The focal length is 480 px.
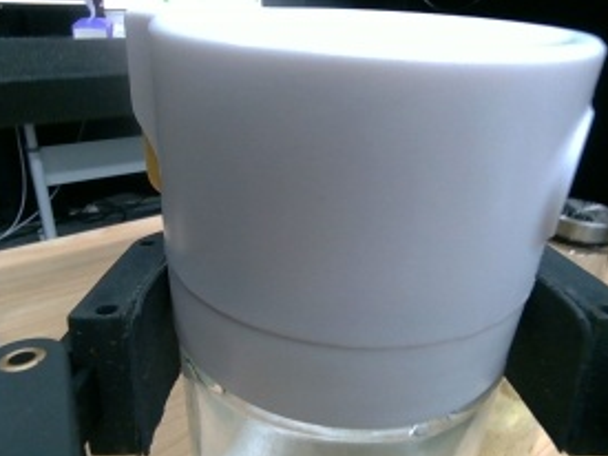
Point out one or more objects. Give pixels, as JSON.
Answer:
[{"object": "white cap", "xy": [370, 191]}]

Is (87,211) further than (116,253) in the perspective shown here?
Yes

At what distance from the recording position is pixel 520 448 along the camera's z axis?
279 millimetres

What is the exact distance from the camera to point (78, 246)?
0.508 metres

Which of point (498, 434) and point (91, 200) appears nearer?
point (498, 434)

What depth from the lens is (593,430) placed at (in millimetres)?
72

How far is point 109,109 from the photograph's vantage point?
18.0cm

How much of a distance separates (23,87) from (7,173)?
2.013m

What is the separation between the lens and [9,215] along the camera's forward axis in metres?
1.905

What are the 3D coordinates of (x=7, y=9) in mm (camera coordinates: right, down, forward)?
(-970, -712, 1532)

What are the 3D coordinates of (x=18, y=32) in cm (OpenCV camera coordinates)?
(-97.9, -67.1, 160.8)

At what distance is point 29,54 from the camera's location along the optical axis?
9.40 inches

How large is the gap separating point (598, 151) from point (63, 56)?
4.177 feet

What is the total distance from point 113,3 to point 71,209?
0.860 m

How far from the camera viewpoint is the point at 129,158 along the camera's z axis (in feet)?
6.192

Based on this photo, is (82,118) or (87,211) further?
(87,211)

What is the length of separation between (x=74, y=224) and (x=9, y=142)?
0.402m

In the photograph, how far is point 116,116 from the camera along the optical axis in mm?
182
